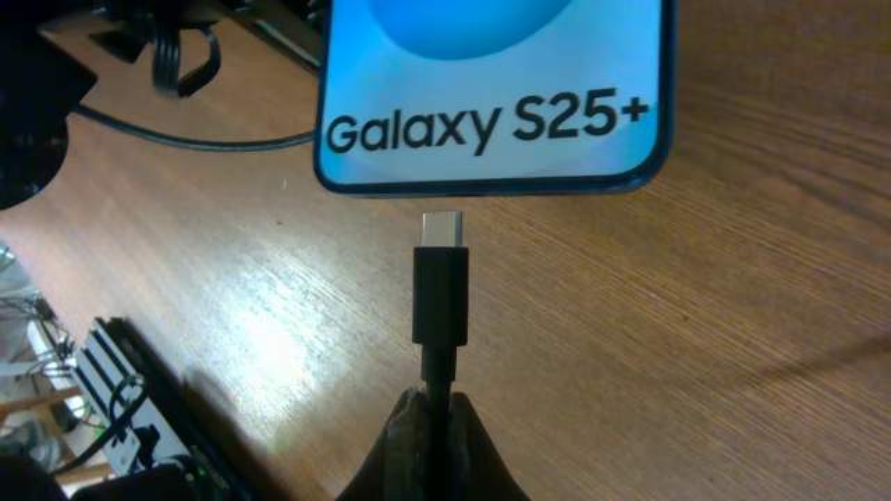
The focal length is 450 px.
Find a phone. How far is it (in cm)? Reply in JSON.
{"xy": [493, 96], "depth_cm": 9.1}
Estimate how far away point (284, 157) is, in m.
0.358
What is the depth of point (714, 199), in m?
0.220
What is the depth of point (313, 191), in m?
0.338
